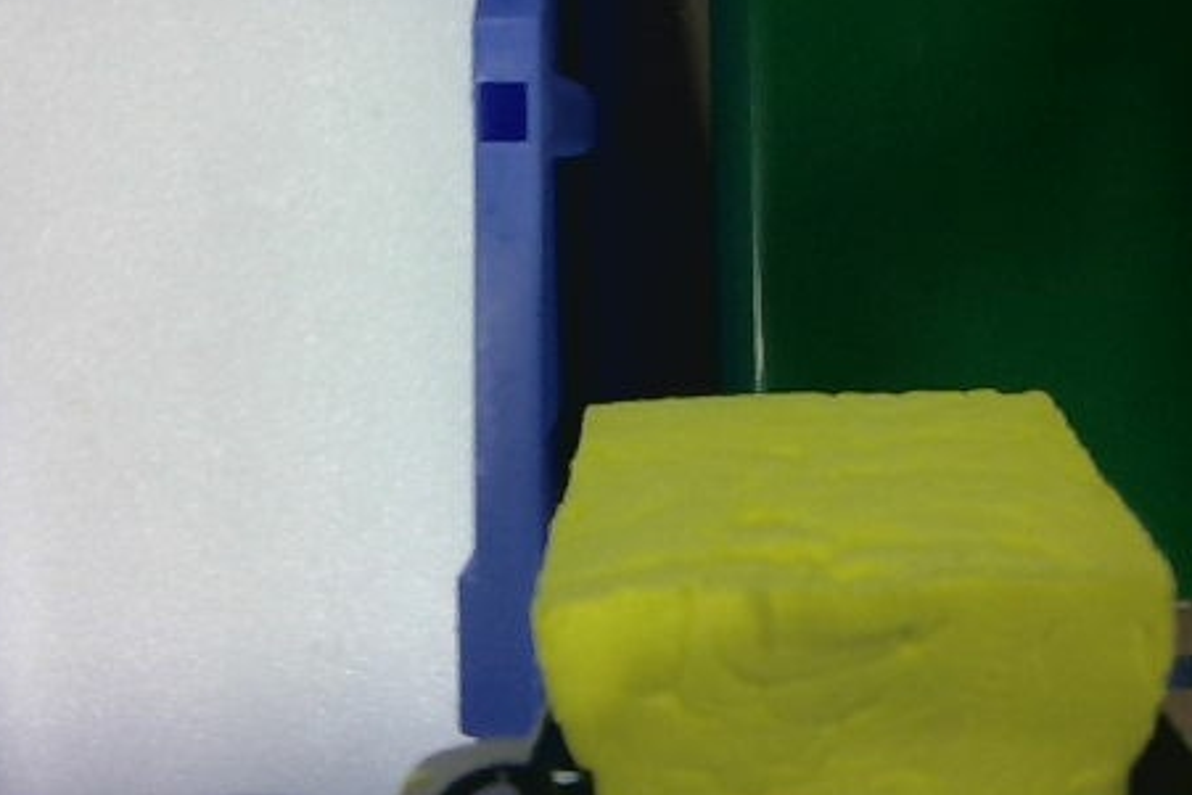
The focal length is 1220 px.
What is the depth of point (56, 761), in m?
0.32
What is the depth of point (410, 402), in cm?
31.4
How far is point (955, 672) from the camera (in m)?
0.13
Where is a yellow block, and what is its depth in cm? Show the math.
Pixel: (860, 629)
Opposite edges: (537, 628), (1172, 628)
Apparent span = 1172 - 537 = 635 px
Real span ≈ 6.5 cm
Depth = focal length × real span / apparent span = 1220 × 6.5 / 635 = 12.5 cm
